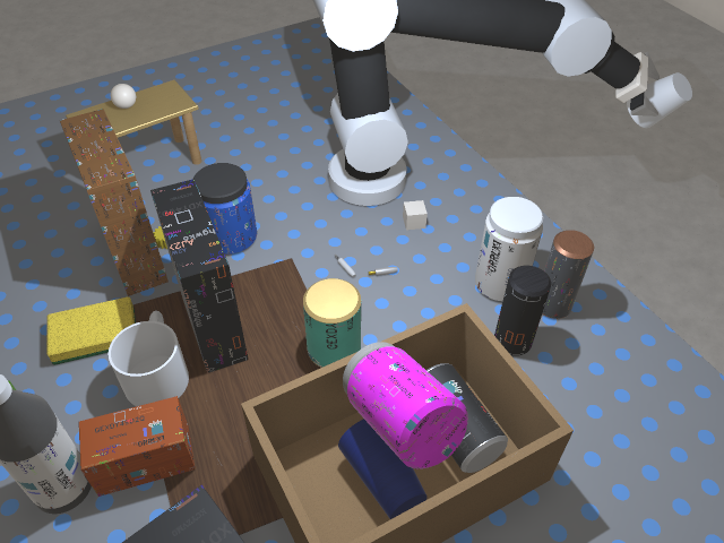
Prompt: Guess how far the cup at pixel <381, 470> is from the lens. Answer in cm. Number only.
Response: 75.4

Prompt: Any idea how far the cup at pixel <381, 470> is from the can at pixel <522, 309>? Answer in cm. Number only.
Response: 27.1

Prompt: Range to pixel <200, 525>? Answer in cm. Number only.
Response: 72.9

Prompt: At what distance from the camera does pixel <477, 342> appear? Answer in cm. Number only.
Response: 83.1

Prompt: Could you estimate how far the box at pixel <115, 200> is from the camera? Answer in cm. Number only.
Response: 88.1

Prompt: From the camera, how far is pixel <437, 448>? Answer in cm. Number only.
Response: 70.3

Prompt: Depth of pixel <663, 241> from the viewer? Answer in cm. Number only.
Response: 224.5

